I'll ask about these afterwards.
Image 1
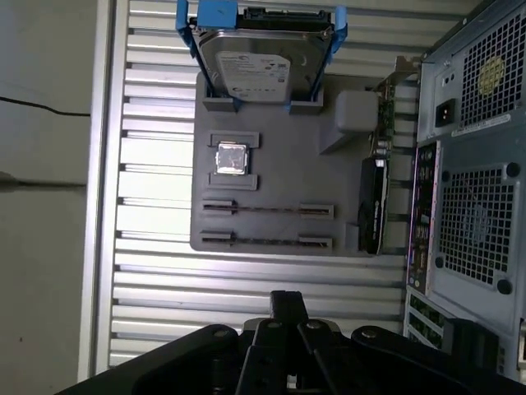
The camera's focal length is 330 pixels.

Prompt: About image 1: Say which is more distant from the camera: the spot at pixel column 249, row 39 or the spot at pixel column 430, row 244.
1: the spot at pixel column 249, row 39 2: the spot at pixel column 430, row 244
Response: 2

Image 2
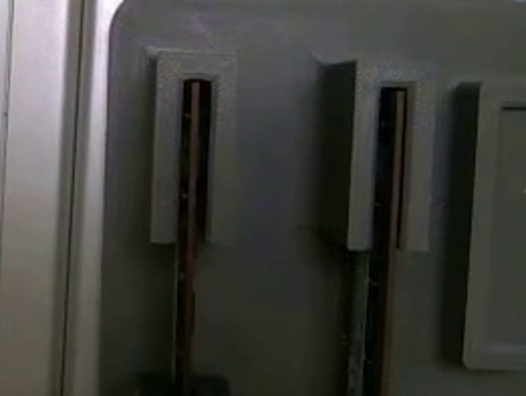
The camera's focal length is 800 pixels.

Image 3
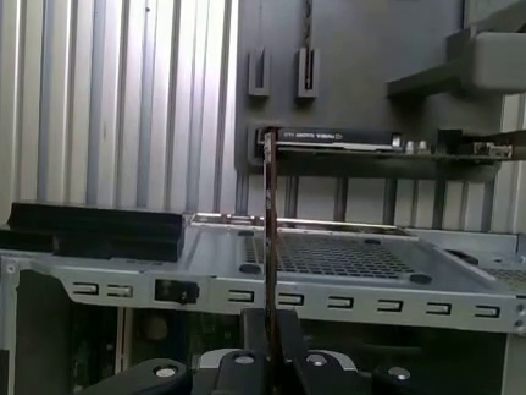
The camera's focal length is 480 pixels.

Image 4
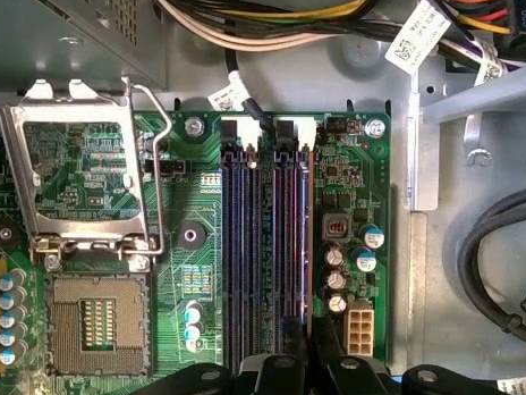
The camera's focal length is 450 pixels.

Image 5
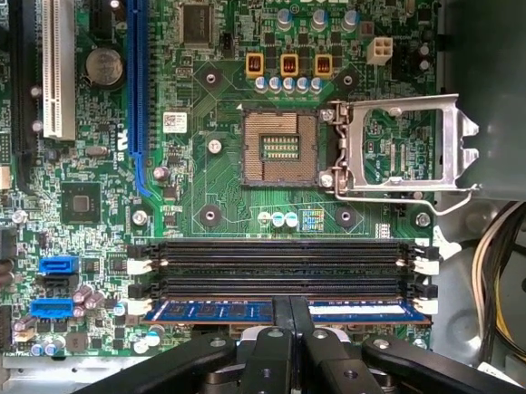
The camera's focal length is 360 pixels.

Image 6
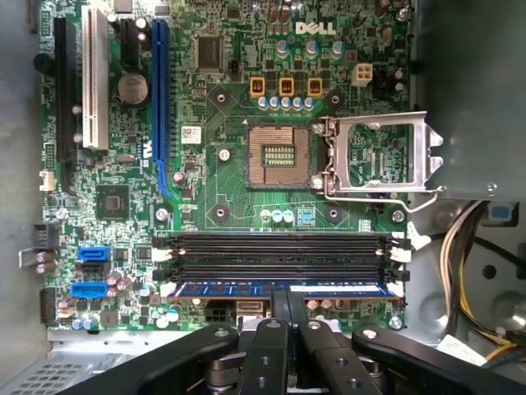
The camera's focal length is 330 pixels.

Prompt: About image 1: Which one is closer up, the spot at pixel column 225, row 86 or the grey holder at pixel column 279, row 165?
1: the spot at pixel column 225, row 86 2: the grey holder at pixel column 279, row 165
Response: 1

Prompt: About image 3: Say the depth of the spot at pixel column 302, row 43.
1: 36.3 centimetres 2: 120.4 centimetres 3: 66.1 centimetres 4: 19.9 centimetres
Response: 1

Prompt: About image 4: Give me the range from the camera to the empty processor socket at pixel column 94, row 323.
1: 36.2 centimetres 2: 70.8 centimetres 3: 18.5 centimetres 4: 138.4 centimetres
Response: 3

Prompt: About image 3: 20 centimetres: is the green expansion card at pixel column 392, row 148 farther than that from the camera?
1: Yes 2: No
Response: 1

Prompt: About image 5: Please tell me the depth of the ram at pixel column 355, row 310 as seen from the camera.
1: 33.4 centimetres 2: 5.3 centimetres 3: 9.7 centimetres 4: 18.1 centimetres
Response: 4

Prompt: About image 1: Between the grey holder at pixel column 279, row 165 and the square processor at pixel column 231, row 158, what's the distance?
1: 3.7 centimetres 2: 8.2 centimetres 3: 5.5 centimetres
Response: 3

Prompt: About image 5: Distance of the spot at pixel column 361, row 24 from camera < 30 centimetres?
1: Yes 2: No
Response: 1

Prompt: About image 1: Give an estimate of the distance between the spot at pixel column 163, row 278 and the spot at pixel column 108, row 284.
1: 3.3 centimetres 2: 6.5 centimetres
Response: 2

